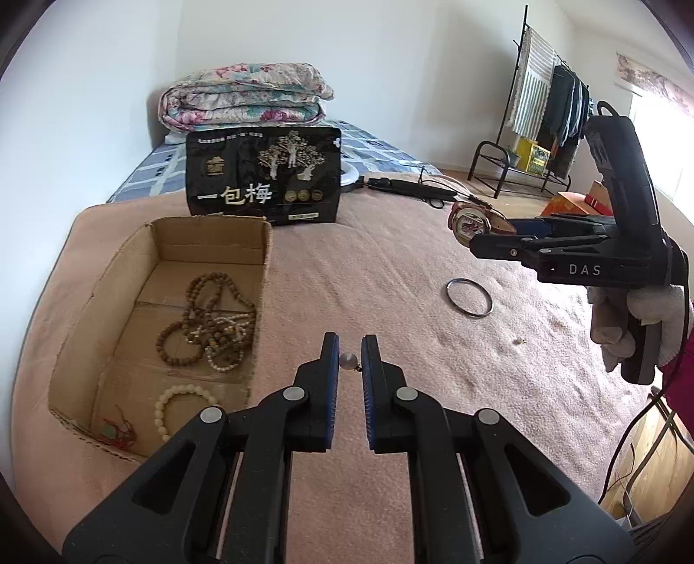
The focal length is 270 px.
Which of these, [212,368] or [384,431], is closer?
[384,431]

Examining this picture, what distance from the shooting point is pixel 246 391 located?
19.2 centimetres

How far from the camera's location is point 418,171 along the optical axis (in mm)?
776

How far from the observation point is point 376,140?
3.626 ft

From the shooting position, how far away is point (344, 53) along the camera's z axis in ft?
3.959

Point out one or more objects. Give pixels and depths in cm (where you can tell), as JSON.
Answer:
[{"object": "pearl earring", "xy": [348, 360]}, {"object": "cardboard box", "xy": [208, 228], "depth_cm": 28.5}, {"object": "bangle", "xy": [469, 298]}]

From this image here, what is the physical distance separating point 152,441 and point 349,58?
1819 millimetres

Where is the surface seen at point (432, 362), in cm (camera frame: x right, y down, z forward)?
(8.3, 8.7, 24.7)

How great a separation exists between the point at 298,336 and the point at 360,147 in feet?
2.869

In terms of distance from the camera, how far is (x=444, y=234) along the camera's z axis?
0.457 metres

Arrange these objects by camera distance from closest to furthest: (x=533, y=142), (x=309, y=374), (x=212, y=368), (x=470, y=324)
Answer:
(x=309, y=374) < (x=212, y=368) < (x=470, y=324) < (x=533, y=142)

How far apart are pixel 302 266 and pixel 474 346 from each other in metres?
0.228

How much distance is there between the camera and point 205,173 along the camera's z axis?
0.324 metres

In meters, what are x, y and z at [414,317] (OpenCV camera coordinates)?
(0.075, 0.049, 0.291)

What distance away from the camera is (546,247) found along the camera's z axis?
0.136 meters

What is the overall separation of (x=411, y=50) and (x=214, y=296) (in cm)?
192.0

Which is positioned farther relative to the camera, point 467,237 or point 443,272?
point 443,272

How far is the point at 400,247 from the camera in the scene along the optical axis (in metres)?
0.398
